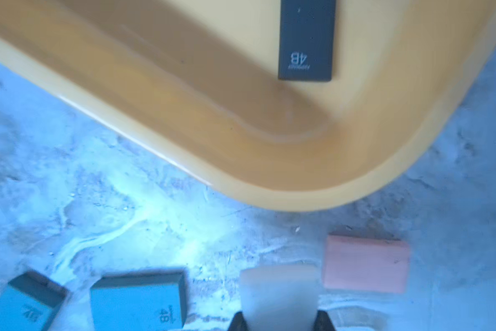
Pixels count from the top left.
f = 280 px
Given a maximum jaw aperture of 0.5 inches, is the pink eraser too wide to be grasped between the jaws? Write 1 for yes and 0 for no.
=> 1
Would the pink eraser have to shift to the right or to the left to be centred horizontally in the shot?
=> Left
